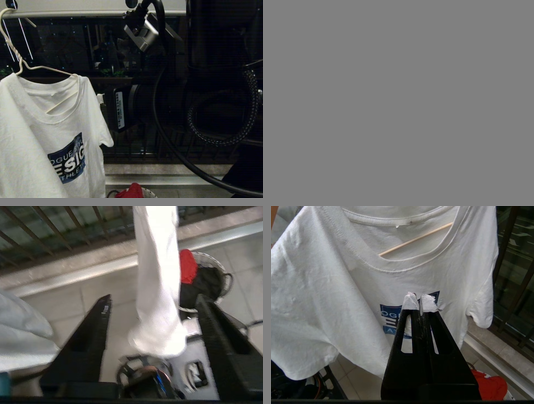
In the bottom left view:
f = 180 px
Seen from the camera, of the spot at (x=7, y=230) and the spot at (x=6, y=313) the further one is the spot at (x=7, y=230).
Between the spot at (x=241, y=242) and the laundry basket at (x=220, y=267), the one closer to the camera is the laundry basket at (x=220, y=267).
In this image, the depth of the spot at (x=247, y=281) is roughly 1235 mm.
The depth of the spot at (x=235, y=307) is 1200 mm.
From the look of it, the spot at (x=93, y=226) is 1077 mm from the camera.
